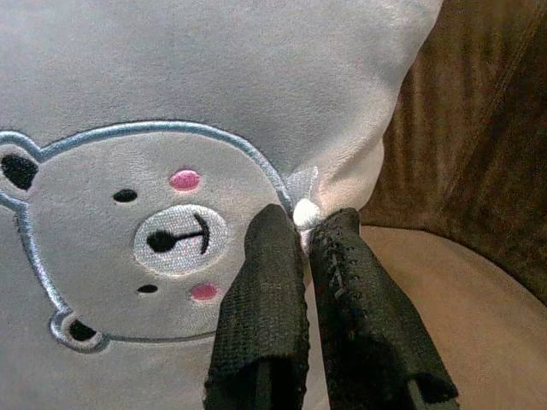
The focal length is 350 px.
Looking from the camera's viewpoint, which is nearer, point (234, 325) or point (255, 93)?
point (234, 325)

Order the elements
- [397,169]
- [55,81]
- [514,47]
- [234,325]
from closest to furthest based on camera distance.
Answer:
[234,325]
[55,81]
[514,47]
[397,169]

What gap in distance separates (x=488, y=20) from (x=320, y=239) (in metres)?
0.391

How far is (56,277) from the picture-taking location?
0.110 m

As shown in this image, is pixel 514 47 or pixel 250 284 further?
pixel 514 47

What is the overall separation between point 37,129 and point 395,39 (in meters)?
0.111

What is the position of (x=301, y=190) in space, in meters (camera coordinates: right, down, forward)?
(0.009, -0.004, 0.111)

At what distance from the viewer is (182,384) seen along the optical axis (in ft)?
0.434

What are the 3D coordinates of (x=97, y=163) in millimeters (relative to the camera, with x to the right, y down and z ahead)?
(-51, -11, 100)

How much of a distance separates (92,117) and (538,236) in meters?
0.427

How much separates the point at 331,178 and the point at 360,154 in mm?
14

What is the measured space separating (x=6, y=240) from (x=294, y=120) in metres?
0.094

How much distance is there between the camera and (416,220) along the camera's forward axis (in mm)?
457

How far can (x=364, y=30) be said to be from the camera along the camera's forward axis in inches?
4.15

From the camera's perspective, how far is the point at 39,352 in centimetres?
11.9

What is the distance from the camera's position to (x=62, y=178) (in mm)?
100

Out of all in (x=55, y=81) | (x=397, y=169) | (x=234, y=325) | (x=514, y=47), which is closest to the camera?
(x=234, y=325)

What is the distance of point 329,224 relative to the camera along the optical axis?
98 mm

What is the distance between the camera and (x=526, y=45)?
0.342m

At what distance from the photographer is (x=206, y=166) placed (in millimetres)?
105

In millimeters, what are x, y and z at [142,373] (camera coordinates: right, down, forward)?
(-49, 65, 130)

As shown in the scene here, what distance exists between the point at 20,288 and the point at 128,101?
69 mm

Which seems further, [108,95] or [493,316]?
[493,316]
